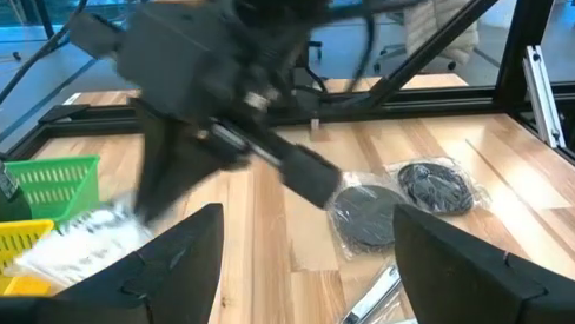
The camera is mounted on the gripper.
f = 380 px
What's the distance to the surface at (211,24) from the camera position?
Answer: It's roughly 7 in from the lens.
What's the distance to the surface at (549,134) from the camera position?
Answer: It's roughly 21 in from the lens.
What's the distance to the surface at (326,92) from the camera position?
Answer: It's roughly 25 in from the lens.
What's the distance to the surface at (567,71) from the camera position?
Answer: It's roughly 113 in from the lens.
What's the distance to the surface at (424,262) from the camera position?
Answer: It's roughly 3 in from the lens.
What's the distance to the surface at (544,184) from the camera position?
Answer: It's roughly 18 in from the lens.
